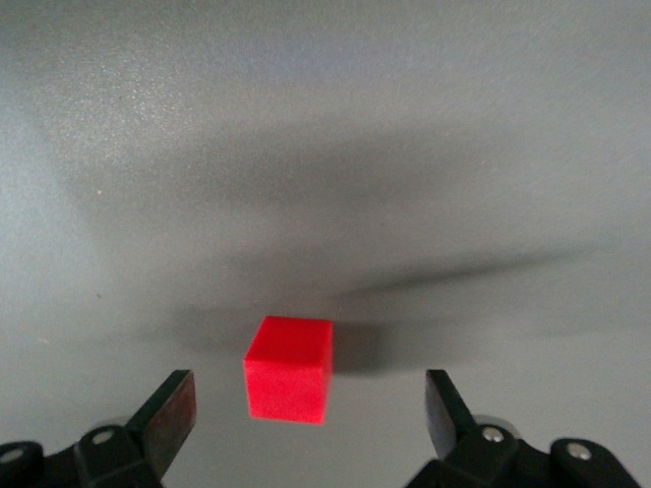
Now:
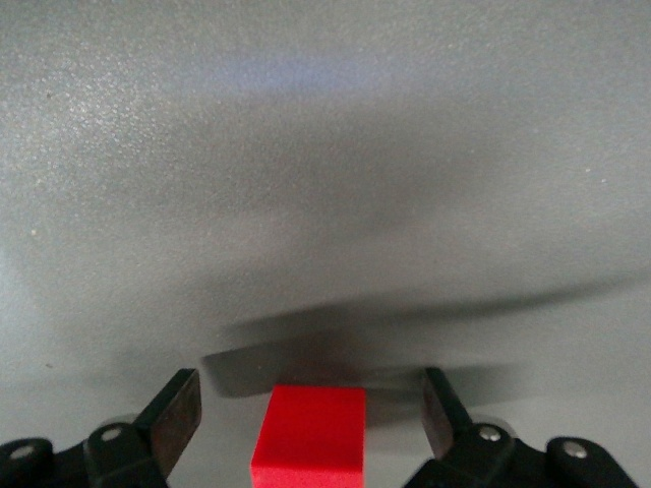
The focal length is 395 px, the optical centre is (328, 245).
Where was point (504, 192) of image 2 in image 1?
[427, 176]
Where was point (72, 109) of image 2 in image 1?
[135, 107]
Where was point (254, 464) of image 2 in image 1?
[247, 359]
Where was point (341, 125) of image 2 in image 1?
[317, 125]
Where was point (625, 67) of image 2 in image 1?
[503, 95]
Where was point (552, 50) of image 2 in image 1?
[456, 81]
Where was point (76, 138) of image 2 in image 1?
[136, 127]
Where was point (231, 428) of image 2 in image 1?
[232, 350]
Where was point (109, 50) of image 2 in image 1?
[164, 69]
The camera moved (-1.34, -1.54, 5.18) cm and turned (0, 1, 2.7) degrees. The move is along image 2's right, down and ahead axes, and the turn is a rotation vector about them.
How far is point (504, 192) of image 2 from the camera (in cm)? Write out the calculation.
Match in image 1: (427, 176)
Lens distortion: small
With the camera's turn undone = (427, 176) rotated by (0, -1, -2.7) degrees = (416, 172)
Parallax in x = 416 − 504 = -88 px
Pixels from centre = 416 − 328 = 88 px
Depth = (focal length × move right − pixels from centre × move ahead) / parallax = (395 × (-1.34) − 88 × 5.18) / (-88) = (-529.3 − 455.84) / (-88) = -985.14 / (-88) = 11.2 cm
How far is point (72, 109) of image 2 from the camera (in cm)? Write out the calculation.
Match in image 1: (135, 107)
Lens distortion: small
With the camera's turn undone = (135, 107) rotated by (0, -1, -2.7) degrees = (120, 115)
Parallax in x = 120 − 72 = 48 px
Pixels from centre = 120 − 328 = -208 px
Depth = (focal length × move right − pixels from centre × move ahead) / parallax = (395 × (-1.34) − (-208) × 5.18) / 48 = (-529.3 − (-1077.44)) / 48 = 548.14 / 48 = 11.4 cm
